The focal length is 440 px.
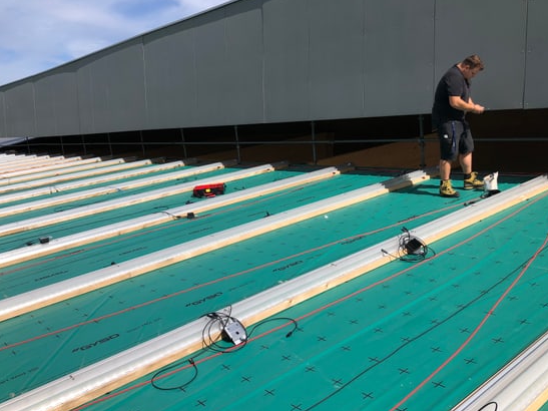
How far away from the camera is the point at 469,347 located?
6.41ft

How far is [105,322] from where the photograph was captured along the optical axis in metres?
2.39

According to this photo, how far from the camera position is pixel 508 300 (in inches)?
92.0

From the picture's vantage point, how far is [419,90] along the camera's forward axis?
234 inches

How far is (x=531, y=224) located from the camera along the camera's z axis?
351 cm

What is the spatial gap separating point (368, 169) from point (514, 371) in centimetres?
489

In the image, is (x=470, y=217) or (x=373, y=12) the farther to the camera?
(x=373, y=12)

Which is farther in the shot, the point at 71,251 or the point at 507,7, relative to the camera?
the point at 507,7

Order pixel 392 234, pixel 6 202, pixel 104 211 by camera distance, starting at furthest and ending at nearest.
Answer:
pixel 6 202
pixel 104 211
pixel 392 234

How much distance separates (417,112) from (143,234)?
3979mm

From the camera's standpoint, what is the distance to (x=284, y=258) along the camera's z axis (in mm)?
3175

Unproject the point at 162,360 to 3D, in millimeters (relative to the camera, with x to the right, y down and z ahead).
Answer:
(-486, 674, 1909)

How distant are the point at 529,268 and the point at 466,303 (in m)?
0.66

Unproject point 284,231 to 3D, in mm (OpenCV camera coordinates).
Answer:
(86, 223, 3856)

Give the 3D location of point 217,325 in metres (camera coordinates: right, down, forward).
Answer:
(-0.27, 0.58, 2.13)

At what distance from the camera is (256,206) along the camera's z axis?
4857 mm

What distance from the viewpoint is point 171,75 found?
9.51 m

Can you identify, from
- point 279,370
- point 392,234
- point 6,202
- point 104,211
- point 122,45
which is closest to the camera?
point 279,370

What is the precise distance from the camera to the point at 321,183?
18.8 feet

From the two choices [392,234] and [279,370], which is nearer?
[279,370]

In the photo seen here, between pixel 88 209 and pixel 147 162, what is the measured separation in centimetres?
407

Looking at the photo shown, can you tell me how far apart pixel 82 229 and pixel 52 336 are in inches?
86.9

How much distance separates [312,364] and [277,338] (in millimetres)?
259
